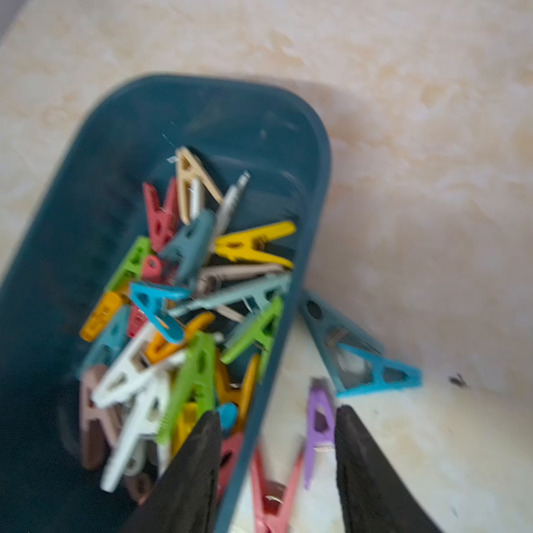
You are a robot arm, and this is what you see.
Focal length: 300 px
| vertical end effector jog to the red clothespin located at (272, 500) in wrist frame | 4.0 inches down |
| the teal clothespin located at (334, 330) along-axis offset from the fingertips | 3.2 inches |
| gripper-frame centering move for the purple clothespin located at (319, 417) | 0.8 inches right and 2.5 inches down |
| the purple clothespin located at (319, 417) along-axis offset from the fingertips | 2.1 inches |
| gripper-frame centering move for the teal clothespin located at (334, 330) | 1.2 inches right and 1.1 inches down |
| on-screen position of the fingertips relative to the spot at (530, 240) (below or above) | below |
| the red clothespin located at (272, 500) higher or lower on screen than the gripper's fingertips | lower |
